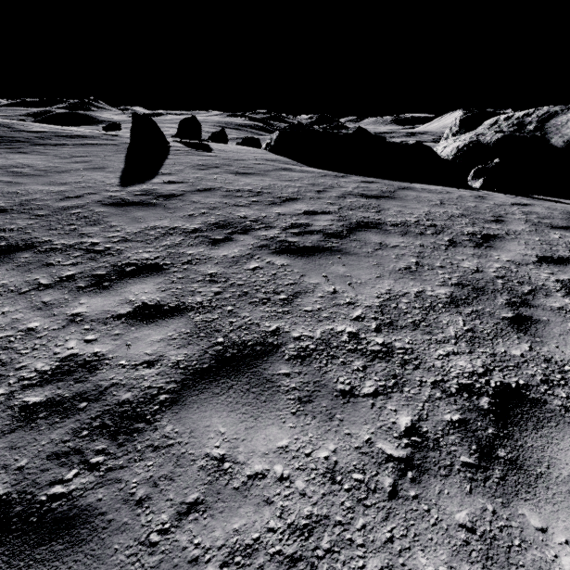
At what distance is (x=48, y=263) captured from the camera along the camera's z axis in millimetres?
4006

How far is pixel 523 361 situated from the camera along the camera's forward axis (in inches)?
105

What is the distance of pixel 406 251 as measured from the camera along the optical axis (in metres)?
4.70

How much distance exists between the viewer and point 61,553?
1466 mm

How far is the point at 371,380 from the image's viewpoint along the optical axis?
8.00 ft

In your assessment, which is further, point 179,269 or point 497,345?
point 179,269

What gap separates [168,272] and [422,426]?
3.29m

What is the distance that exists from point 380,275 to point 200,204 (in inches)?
169

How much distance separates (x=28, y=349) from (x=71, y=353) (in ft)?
1.31

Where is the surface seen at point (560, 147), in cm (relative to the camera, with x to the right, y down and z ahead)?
(1355, -675, 1438)

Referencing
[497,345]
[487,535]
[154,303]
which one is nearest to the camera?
[487,535]

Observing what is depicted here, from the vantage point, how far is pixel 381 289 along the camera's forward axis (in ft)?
12.1

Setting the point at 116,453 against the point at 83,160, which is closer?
the point at 116,453

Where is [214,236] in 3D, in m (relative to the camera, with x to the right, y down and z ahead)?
(-1.17, -0.81, 4.98)

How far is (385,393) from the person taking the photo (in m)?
2.33

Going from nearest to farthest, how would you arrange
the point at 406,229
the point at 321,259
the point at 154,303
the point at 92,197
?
the point at 154,303 < the point at 321,259 < the point at 406,229 < the point at 92,197

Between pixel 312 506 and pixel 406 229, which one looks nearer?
pixel 312 506

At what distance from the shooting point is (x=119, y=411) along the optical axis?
214 cm

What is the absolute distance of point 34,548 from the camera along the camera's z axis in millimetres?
1483

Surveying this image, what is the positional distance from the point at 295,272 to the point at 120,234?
3081mm

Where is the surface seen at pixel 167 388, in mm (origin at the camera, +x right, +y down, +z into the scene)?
(-914, 807, 2322)

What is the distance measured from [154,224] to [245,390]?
4135 mm

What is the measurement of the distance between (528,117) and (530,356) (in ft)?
68.5
